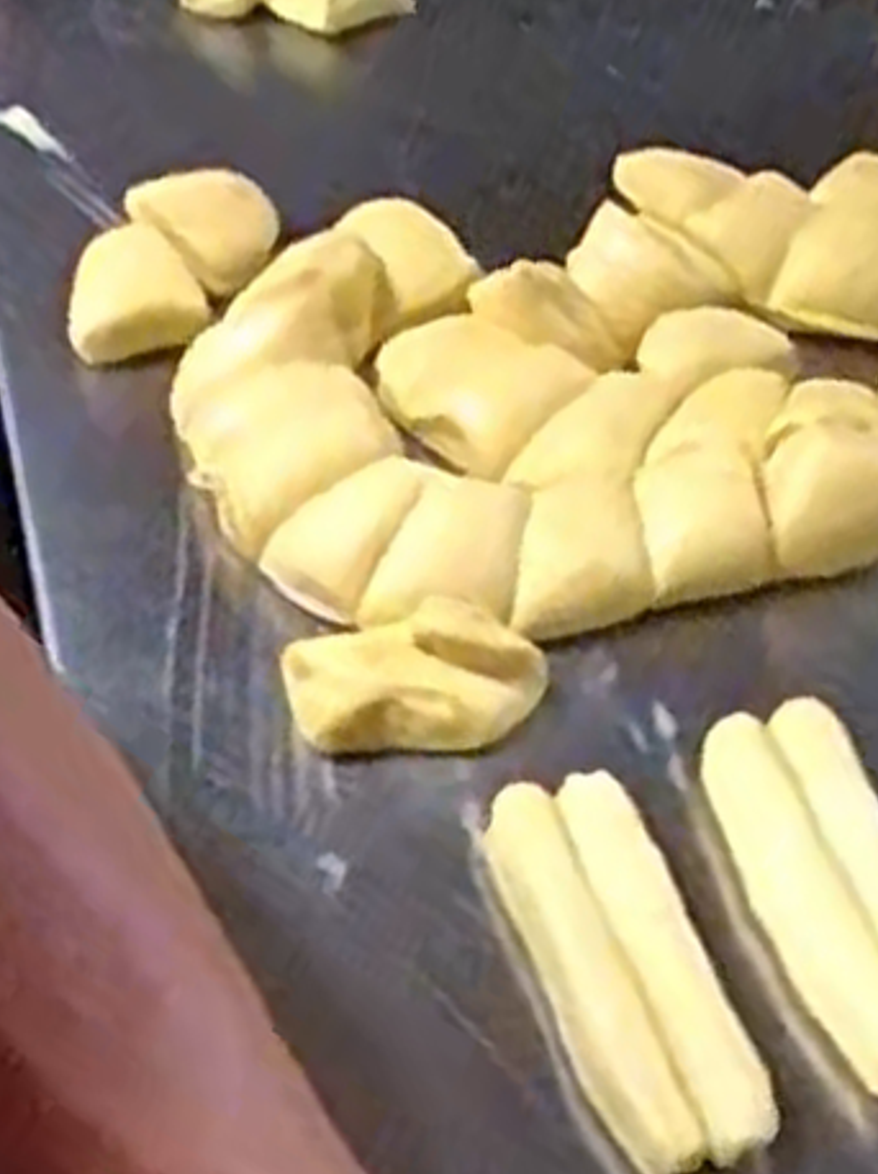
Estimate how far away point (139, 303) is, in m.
0.57
